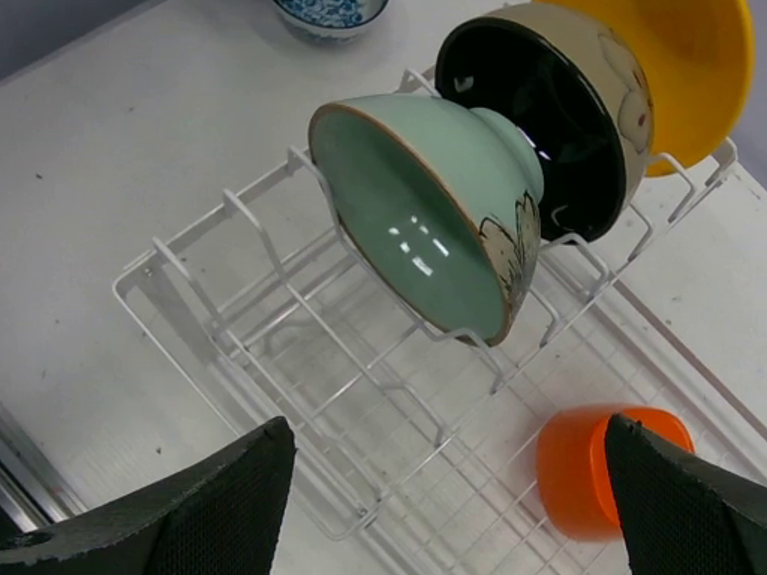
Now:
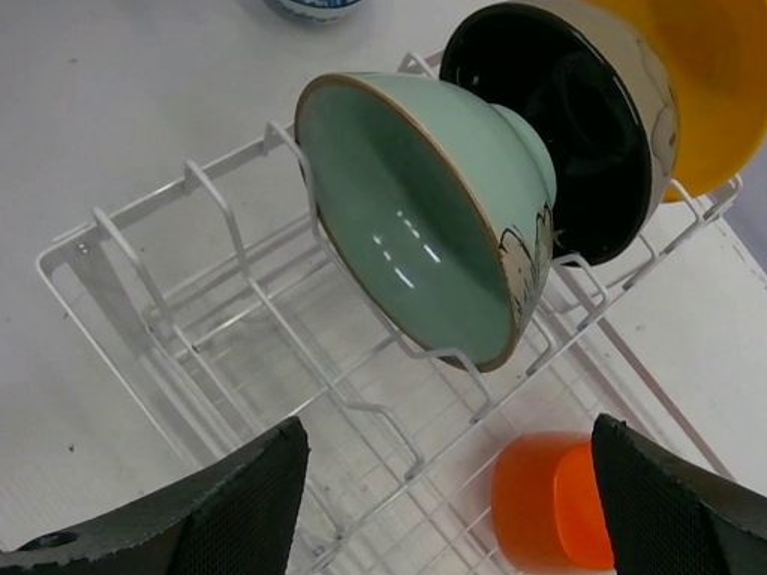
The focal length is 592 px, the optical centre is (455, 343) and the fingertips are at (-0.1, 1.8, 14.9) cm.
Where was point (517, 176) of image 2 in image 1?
[497, 171]
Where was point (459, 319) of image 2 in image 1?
[470, 302]
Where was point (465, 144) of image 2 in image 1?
[445, 149]
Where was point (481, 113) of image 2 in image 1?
[462, 118]
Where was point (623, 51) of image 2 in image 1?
[586, 48]
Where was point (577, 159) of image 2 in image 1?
[569, 145]
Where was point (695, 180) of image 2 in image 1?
[689, 149]
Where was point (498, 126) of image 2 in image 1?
[477, 128]
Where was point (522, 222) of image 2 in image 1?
[501, 210]
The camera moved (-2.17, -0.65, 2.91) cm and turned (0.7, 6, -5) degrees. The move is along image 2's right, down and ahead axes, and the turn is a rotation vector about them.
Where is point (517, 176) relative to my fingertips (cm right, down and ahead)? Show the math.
Same point in image 1: (497, 171)
Lens distortion: small
Corrected for the turn = (497, 171) rotated by (-0.7, -6, 5) degrees = (449, 181)
Shift in x = 449 - 517 = -68 px
Pixels from centre = 449 - 455 = -6 px
Depth = (focal length * move right - pixels from centre * move ahead) / shift = (592 * (-2.17) - (-6) * 2.91) / (-68) = (-1284.64 - (-17.46)) / (-68) = -1267.18 / (-68) = 18.6 cm
Right of the camera = (x - centre x) * depth / focal length = (517 - 455) * 18.6 / 592 = 1.9 cm
Down from the camera = (y - centre y) * depth / focal length = (176 - 343) * 18.6 / 592 = -5.2 cm
Offset = (right, down, depth) - fingertips = (1.9, -5.2, 18.6) - (-0.1, 1.8, 14.9) = (2.0, -7.0, 3.7) cm
Between the fingers? no
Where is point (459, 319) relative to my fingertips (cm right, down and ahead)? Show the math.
Same point in image 1: (470, 302)
Lens distortion: small
Corrected for the turn = (470, 302) rotated by (-0.7, -6, 5) degrees = (411, 308)
Shift in x = 411 - 459 = -48 px
Pixels from centre = 411 - 455 = -44 px
Depth = (focal length * move right - pixels from centre * move ahead) / shift = (592 * (-2.17) - (-44) * 2.91) / (-48) = (-1284.64 - (-128.04)) / (-48) = -1156.6 / (-48) = 24.1 cm
Right of the camera = (x - centre x) * depth / focal length = (459 - 455) * 24.1 / 592 = 0.2 cm
Down from the camera = (y - centre y) * depth / focal length = (319 - 343) * 24.1 / 592 = -1.0 cm
Offset = (right, down, depth) - fingertips = (0.2, -1.0, 24.1) - (-0.1, 1.8, 14.9) = (0.3, -2.8, 9.2) cm
Between the fingers? no
